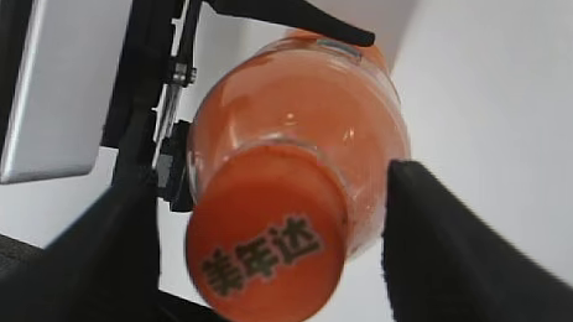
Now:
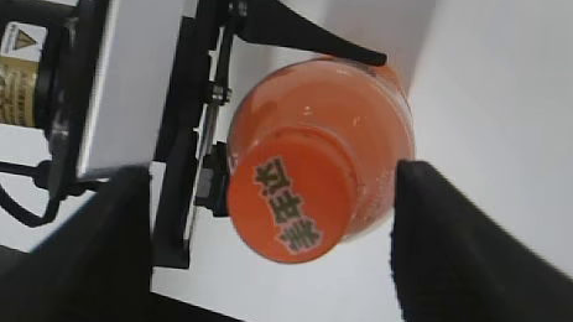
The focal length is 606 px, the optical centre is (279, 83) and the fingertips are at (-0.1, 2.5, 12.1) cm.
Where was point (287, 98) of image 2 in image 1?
[265, 95]
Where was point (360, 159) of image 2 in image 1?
[354, 189]
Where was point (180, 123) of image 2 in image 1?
[135, 104]
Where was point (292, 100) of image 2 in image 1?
[271, 100]
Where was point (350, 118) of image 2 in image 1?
[341, 132]
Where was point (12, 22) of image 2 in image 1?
out of view
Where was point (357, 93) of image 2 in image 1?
[347, 94]
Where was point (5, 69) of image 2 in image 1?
out of view
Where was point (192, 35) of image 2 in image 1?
[151, 0]
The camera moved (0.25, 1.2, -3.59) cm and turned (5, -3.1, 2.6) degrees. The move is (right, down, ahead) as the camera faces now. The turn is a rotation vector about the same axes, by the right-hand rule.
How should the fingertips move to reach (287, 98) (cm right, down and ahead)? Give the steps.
In image 1: (265, 95)
Lens distortion: small
Corrected for the turn = (265, 95) rotated by (-5, 3.1, -2.6) degrees = (300, 148)
Parallax in y = 148 - 98 = 50 px
Pixels from centre = 148 - 83 = 65 px
Depth = (focal length * move down - pixels from centre * move ahead) / parallax = (606 * 1.2 - 65 * (-3.59)) / 50 = (727.2 - (-233.35)) / 50 = 960.55 / 50 = 19.2 cm
Right of the camera = (x - centre x) * depth / focal length = (287 - 279) * 19.2 / 606 = 0.3 cm
Down from the camera = (y - centre y) * depth / focal length = (98 - 83) * 19.2 / 606 = 0.5 cm
Offset = (right, down, depth) - fingertips = (0.3, 0.5, 19.2) - (-0.1, 2.5, 12.1) = (0.4, -2.0, 7.1) cm
Between the fingers? no
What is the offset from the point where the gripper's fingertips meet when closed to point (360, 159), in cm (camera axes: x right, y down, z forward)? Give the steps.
In image 1: (354, 189)
Lens distortion: small
Corrected for the turn = (354, 189) rotated by (-5, 3.1, -2.6) degrees = (395, 241)
Parallax in y = 241 - 159 = 82 px
Pixels from centre = 241 - 83 = 158 px
Depth = (focal length * move down - pixels from centre * move ahead) / parallax = (606 * 1.2 - 158 * (-3.59)) / 82 = (727.2 - (-567.22)) / 82 = 1294.42 / 82 = 15.8 cm
Right of the camera = (x - centre x) * depth / focal length = (360 - 279) * 15.8 / 606 = 2.1 cm
Down from the camera = (y - centre y) * depth / focal length = (159 - 83) * 15.8 / 606 = 2.0 cm
Offset = (right, down, depth) - fingertips = (2.1, 2.0, 15.8) - (-0.1, 2.5, 12.1) = (2.2, -0.5, 3.7) cm
Between the fingers? no
